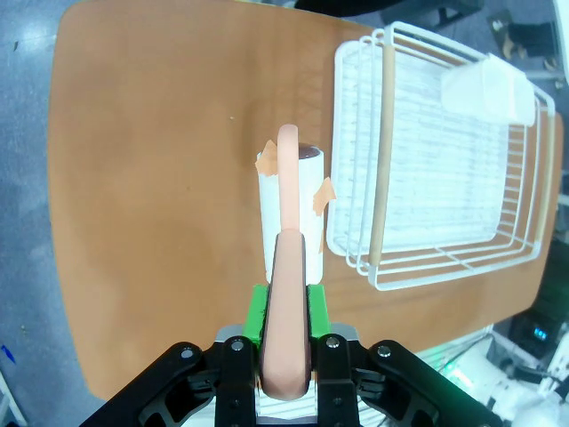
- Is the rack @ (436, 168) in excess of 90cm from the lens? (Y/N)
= N
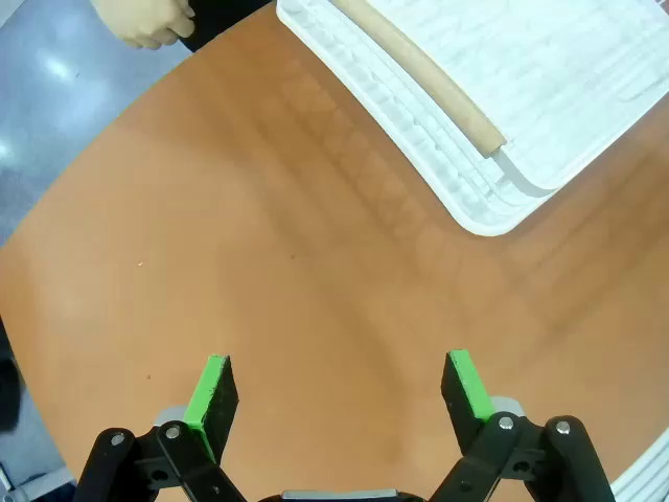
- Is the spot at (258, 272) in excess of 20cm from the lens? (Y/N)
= Y
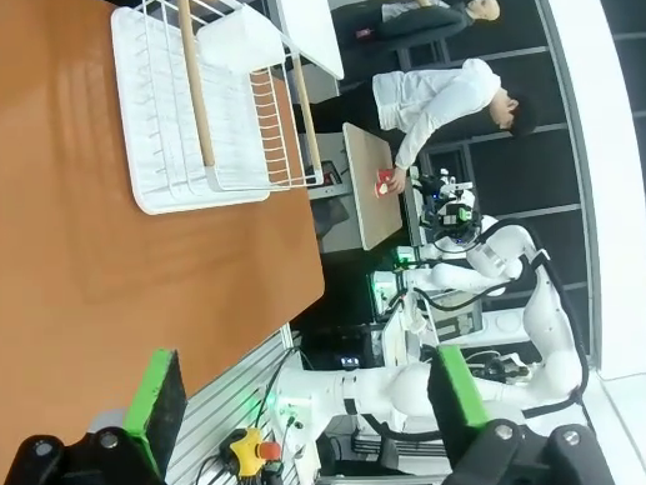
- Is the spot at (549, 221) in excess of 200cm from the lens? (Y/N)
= Y
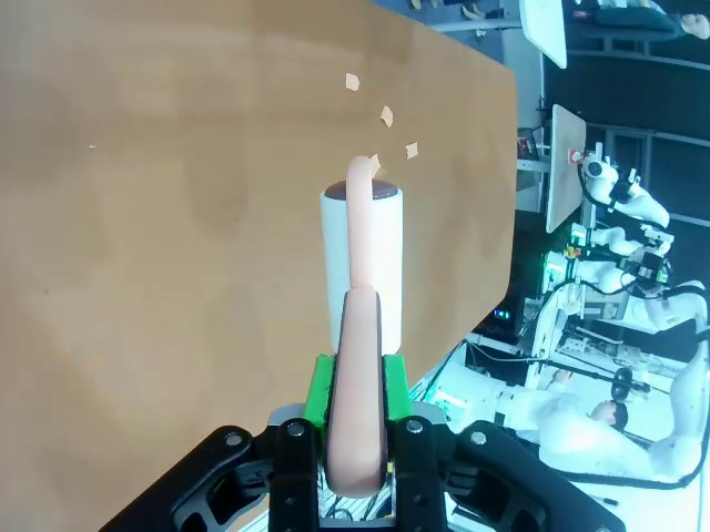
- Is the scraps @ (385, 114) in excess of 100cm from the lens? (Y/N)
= N
